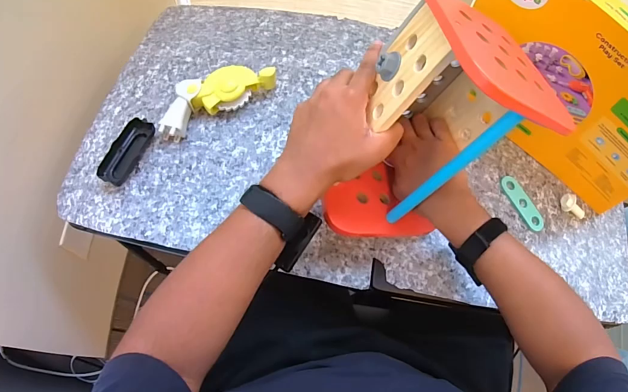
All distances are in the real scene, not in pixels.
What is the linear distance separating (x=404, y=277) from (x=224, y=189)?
268 mm

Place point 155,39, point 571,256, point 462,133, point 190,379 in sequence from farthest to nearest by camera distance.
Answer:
point 155,39, point 571,256, point 462,133, point 190,379

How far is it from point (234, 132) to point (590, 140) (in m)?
0.543

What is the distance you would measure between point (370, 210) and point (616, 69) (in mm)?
386

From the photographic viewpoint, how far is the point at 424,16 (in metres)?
0.308

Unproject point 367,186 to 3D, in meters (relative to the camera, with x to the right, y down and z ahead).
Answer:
(0.066, -0.012, 0.452)

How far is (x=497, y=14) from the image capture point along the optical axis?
418mm

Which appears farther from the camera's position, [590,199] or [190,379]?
[590,199]

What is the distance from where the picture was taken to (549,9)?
360 mm

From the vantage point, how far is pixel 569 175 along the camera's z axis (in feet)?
1.708

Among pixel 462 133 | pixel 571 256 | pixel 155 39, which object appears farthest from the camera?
pixel 155 39

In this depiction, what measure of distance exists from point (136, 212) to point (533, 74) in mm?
518

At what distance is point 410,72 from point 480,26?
88 millimetres

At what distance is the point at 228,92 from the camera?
52.3 centimetres

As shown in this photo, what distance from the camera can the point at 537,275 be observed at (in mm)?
323

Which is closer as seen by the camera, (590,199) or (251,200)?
(251,200)

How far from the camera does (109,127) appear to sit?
530mm

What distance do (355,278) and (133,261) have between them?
74.4cm

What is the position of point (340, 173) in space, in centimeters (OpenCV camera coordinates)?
(2.5, -2.2, 35.9)

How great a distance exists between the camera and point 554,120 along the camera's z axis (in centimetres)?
27.7

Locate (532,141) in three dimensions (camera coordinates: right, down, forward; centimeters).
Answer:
(36.1, -10.0, 53.7)

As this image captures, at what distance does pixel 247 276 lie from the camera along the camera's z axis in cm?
32.8

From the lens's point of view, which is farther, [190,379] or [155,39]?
[155,39]
